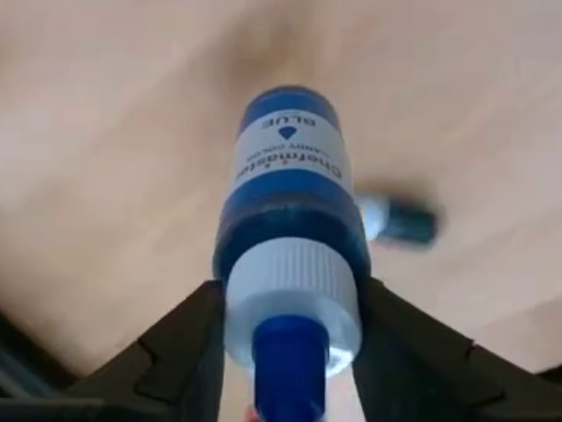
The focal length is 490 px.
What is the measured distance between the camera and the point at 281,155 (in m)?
0.128

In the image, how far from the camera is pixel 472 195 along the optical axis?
0.225 meters

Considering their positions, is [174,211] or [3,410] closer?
[3,410]

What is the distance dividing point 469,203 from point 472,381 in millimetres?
173

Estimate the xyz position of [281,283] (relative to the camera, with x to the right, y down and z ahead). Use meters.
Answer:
(0.000, 0.014, 0.094)

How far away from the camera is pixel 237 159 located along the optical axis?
141mm

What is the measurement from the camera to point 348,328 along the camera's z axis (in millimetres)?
81

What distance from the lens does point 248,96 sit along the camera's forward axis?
204 millimetres

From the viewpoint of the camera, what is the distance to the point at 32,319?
0.281 meters

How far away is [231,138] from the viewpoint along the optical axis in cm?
21.5

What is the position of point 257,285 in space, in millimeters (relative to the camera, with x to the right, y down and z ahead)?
(-5, 14, 95)

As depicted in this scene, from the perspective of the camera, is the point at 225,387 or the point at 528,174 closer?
the point at 528,174

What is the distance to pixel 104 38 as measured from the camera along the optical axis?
0.638ft

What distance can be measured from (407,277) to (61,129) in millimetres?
181

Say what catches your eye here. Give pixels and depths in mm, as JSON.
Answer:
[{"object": "blue food coloring bottle", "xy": [289, 188], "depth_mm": 114}, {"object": "white collar", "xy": [295, 289], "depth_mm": 93}]

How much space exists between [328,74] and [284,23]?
2.6 centimetres

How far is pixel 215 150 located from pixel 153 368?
6.41 inches

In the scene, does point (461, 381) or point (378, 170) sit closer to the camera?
point (461, 381)
